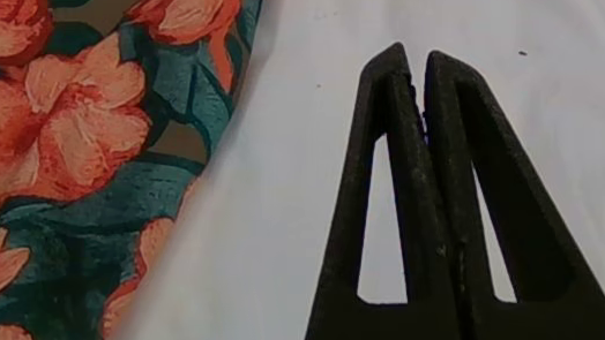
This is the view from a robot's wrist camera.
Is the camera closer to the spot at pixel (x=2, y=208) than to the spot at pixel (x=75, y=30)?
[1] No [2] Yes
[2] Yes
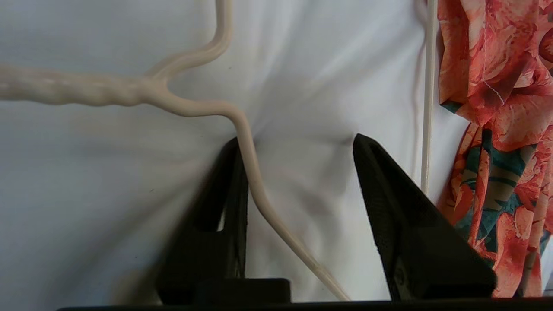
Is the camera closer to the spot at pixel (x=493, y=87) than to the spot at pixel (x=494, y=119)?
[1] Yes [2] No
[1] Yes
